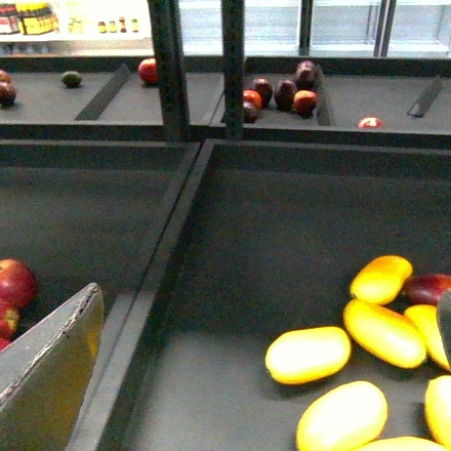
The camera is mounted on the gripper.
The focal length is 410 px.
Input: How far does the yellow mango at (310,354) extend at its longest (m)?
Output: 0.107 metres
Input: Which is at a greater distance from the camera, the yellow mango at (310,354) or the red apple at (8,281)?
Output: The red apple
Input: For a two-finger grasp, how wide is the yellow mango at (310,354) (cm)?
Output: 6.2 centimetres
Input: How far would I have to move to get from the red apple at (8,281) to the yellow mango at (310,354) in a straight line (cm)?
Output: 43.8 centimetres
